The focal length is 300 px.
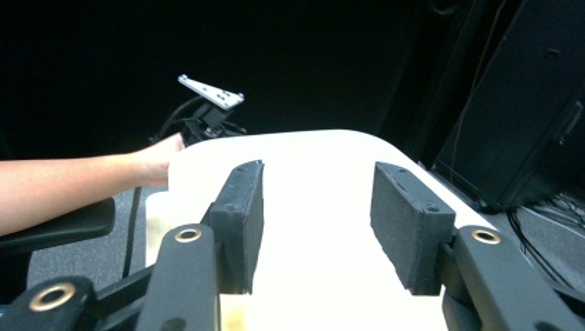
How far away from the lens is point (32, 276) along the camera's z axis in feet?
3.456

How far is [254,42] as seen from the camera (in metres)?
1.195

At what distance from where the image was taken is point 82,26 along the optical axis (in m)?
0.945

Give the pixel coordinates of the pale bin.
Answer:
[318,159]

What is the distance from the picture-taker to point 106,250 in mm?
1181

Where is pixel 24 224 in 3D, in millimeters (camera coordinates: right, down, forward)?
(-346, 76, 384)

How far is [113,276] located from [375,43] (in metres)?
1.492

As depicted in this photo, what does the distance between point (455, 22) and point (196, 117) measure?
150.0 cm

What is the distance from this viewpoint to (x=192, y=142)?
0.407 meters

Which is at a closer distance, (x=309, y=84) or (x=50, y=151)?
(x=50, y=151)

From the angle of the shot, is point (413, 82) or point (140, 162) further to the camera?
point (413, 82)

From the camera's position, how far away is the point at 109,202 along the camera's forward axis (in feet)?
1.553

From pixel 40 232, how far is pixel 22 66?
2.795 feet

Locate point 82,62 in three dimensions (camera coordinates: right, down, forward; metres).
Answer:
(-0.705, -0.345, 0.999)

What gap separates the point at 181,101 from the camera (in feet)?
3.955

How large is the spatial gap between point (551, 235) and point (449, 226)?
212.7 centimetres

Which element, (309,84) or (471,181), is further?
(471,181)

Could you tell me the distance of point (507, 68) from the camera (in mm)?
1408
